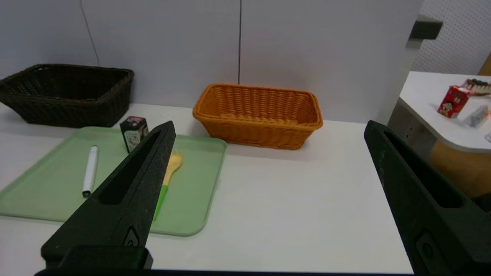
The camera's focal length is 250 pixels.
Query: how big is the red carton seen at (455, 101) lengthwise
(Unit: inches) Answer in a sentence.
Result: In real life, the red carton seen at (455, 101) is about 3.7 in long.
Query: Depth-wise, the separate white table seen at (425, 98) or the red carton seen at (455, 101): which comes first? Answer in a sentence.
Result: Of the separate white table seen at (425, 98) and the red carton seen at (455, 101), the camera is closer to the red carton.
Query: What's the straight distance from the red carton seen at (455, 101) over to the separate white table seen at (425, 98)? (Unit: inches) Answer in a sentence.
Result: The red carton seen at (455, 101) and the separate white table seen at (425, 98) are 4.9 in apart.
